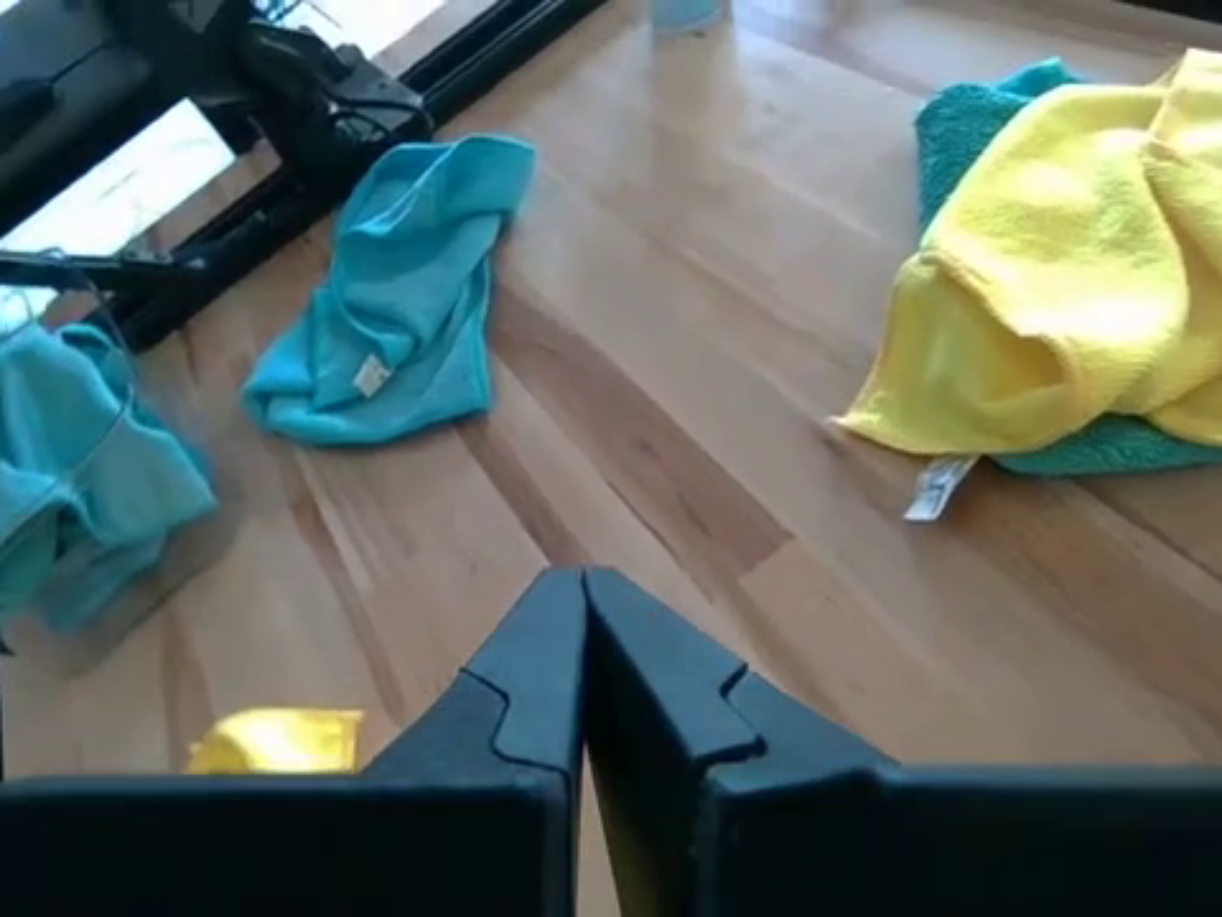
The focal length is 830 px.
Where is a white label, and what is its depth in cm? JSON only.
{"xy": [943, 472], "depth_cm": 32.0}
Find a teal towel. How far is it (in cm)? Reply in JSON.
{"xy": [1118, 444], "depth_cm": 29.0}
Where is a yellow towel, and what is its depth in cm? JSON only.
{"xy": [1101, 291], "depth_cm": 29.2}
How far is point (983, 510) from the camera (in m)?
0.31
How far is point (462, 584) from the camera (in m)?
0.40
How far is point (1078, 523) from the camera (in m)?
0.30
